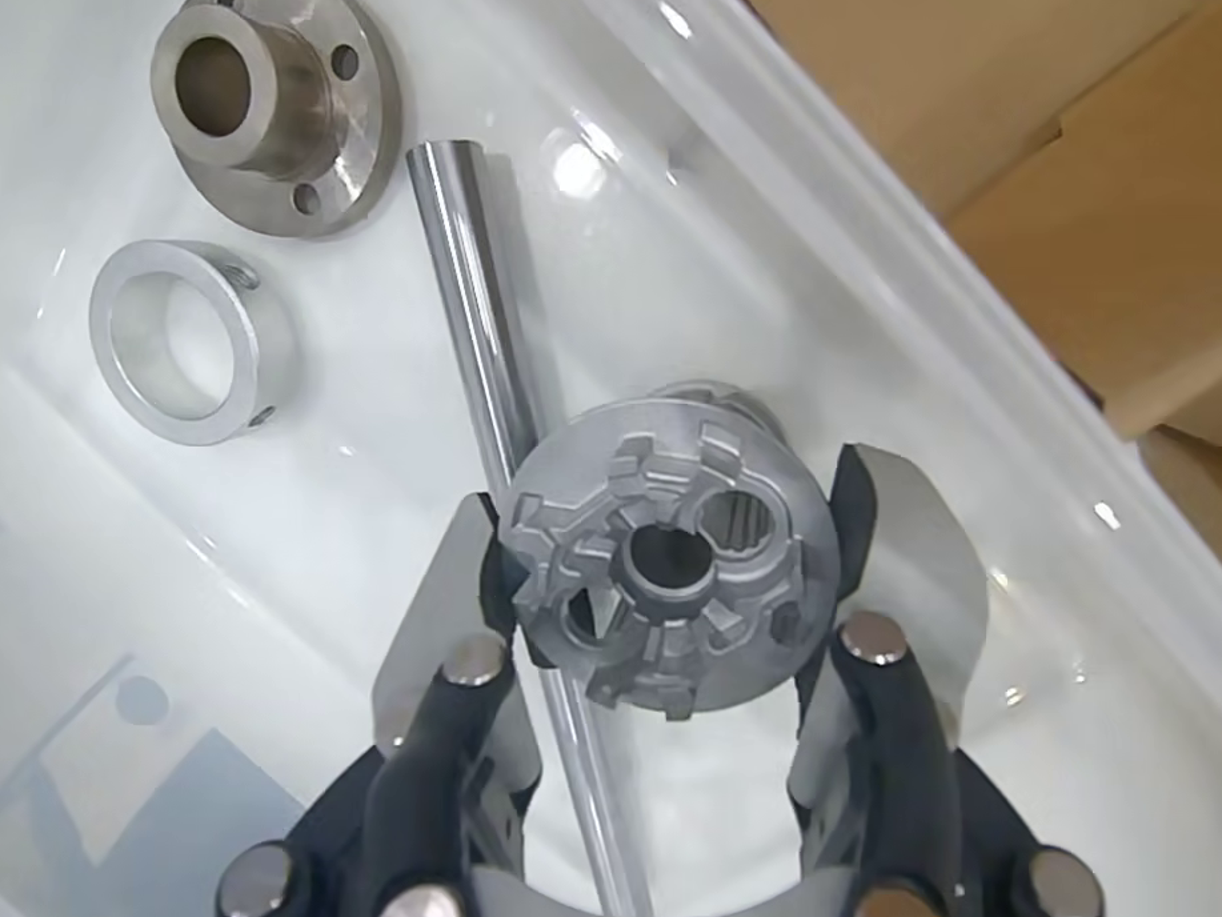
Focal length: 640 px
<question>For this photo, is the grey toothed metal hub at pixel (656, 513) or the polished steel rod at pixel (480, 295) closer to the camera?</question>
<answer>Closer: the grey toothed metal hub</answer>
